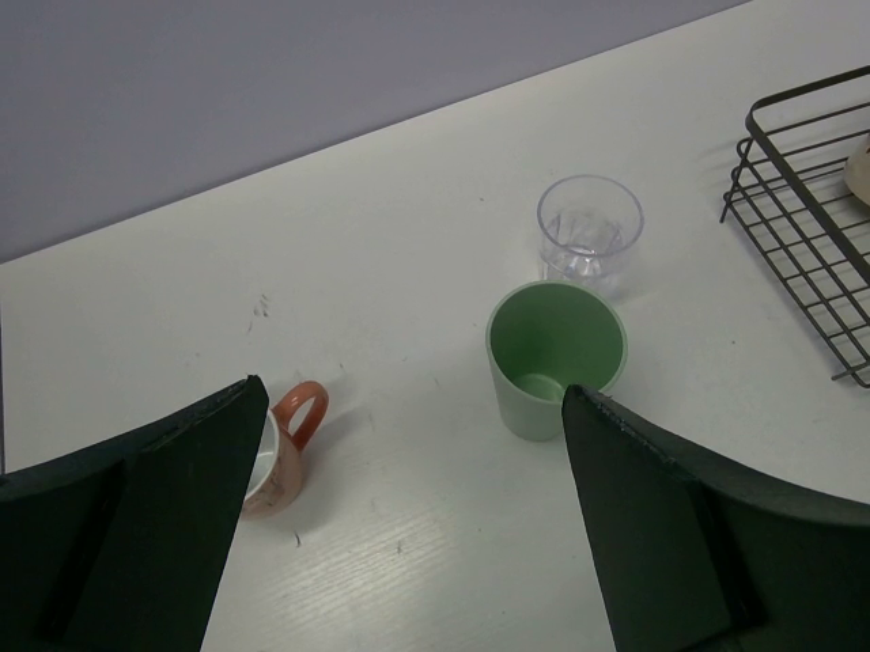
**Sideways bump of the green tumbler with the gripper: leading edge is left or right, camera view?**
right

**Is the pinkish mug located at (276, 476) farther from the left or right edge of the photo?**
right

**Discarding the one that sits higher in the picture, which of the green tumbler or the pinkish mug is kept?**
the pinkish mug

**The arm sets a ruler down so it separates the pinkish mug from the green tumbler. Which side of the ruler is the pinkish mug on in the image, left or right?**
left

